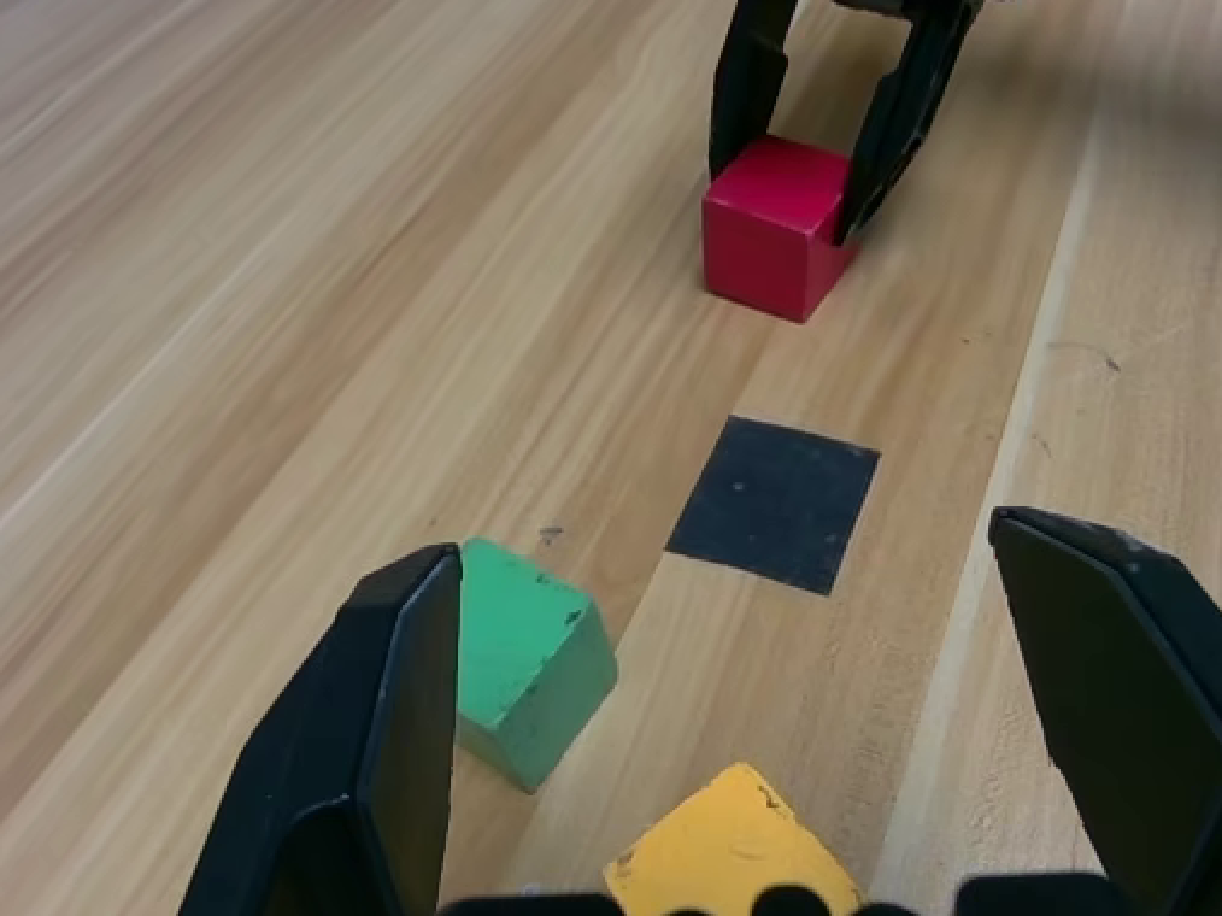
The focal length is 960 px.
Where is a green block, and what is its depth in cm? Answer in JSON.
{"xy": [524, 656], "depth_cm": 22.3}
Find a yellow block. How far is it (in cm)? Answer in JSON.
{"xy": [733, 842], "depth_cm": 18.6}
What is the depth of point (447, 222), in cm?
39.4
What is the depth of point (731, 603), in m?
0.268
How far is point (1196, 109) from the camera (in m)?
0.358
